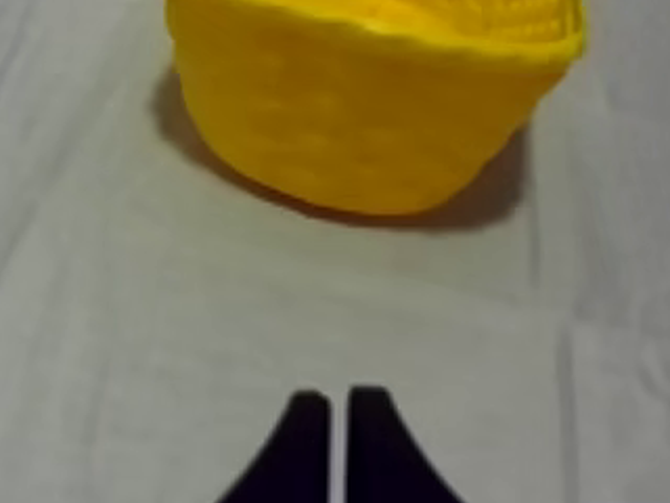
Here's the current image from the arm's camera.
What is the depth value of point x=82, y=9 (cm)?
roughly 44.0 centimeters
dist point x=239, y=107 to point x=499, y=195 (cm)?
roughly 14.1 centimeters
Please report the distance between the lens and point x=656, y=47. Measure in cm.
roughly 53.6 centimeters
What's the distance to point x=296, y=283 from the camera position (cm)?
roughly 33.6 centimeters
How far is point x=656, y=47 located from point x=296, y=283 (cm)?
roughly 35.4 centimeters
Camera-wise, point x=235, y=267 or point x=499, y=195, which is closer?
point x=235, y=267
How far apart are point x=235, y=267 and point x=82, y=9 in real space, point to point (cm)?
roughly 20.8 centimeters
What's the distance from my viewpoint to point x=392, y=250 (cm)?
roughly 35.9 centimeters
